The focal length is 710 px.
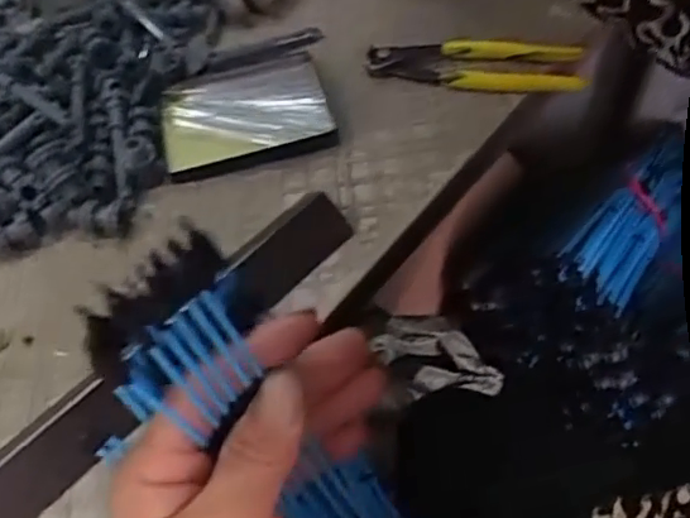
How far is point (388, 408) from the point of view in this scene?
3.371 ft

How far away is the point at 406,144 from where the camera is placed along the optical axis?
0.52m

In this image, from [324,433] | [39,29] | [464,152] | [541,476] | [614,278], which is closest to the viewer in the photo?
[324,433]

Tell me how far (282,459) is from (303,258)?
24.7 cm

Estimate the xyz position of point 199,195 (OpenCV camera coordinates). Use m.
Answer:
(-0.105, -0.046, 0.507)

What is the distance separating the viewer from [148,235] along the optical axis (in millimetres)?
489

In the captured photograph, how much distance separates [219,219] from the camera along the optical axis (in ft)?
1.61

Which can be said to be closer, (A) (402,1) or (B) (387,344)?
(A) (402,1)

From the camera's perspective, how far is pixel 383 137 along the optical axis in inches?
20.45

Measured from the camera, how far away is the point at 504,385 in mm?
1032

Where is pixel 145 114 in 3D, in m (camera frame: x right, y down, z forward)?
(-0.150, -0.109, 0.531)

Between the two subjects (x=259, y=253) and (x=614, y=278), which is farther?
(x=614, y=278)

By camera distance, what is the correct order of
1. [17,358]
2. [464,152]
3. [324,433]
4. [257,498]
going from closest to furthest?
1. [257,498]
2. [324,433]
3. [17,358]
4. [464,152]

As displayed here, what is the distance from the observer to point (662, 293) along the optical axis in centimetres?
84.9

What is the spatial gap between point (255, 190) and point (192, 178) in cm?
4.7

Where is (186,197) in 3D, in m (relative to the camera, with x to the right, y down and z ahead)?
(-0.114, -0.044, 0.506)

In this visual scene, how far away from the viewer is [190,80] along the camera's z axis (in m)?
0.55

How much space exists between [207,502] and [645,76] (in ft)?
2.81

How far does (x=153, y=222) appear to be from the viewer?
0.49 meters

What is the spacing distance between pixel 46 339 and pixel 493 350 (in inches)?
27.93

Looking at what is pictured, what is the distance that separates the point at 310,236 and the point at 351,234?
0.03m

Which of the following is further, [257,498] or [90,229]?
[90,229]

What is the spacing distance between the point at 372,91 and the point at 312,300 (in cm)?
18.9
